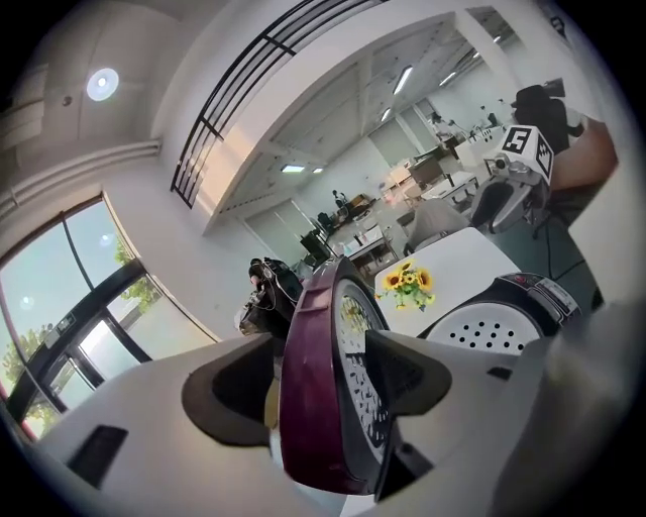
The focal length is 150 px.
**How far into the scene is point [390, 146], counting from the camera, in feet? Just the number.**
14.6

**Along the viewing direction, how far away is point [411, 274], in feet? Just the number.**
1.7

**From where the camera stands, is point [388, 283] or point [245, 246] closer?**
point [388, 283]

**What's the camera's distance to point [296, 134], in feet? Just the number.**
8.0

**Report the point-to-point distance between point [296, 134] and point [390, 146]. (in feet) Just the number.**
13.0

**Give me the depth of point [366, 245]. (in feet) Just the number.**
6.4

